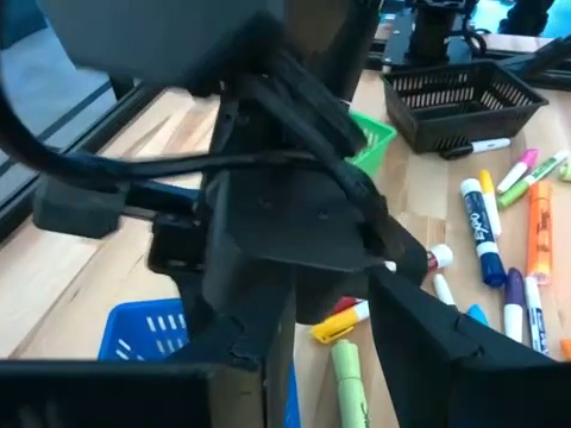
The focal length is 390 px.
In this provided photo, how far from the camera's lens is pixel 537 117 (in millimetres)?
479

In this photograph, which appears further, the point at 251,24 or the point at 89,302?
the point at 89,302

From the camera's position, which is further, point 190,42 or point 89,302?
point 89,302

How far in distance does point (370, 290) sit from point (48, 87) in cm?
293.3

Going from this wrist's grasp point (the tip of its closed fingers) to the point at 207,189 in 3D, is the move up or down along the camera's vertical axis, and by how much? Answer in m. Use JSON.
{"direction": "up", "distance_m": 0.030}

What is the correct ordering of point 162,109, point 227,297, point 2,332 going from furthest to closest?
point 162,109 > point 2,332 > point 227,297

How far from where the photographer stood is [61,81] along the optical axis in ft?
8.265

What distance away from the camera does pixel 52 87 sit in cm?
247.1

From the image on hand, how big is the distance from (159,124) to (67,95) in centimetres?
229.5

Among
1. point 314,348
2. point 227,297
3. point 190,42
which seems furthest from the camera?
point 314,348

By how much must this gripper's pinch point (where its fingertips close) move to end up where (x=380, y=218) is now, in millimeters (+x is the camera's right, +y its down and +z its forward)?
(20, -19, 28)

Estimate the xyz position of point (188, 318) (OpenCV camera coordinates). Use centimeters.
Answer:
(-5.0, 5.4, 20.0)

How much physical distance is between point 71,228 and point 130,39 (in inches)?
3.64

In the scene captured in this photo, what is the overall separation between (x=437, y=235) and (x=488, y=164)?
132 mm

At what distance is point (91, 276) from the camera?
0.341m

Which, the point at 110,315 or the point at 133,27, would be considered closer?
the point at 133,27

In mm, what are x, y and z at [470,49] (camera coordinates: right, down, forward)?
(270, -240, 551)

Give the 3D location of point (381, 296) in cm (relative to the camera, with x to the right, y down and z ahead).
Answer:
(2.3, 2.0, 9.2)

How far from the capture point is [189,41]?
0.308 ft

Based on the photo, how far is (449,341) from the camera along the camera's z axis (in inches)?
2.48

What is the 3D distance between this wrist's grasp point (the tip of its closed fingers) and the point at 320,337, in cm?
18.7

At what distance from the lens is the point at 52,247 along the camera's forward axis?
36.7cm

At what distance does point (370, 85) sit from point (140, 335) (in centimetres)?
45.7

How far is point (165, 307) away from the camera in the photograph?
25.5cm

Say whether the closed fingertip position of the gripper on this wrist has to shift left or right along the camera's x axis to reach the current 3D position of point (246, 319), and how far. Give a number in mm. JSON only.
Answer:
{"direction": "left", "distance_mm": 21}

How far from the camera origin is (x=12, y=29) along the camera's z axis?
9.727 feet

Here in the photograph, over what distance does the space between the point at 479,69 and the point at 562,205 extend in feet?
0.682
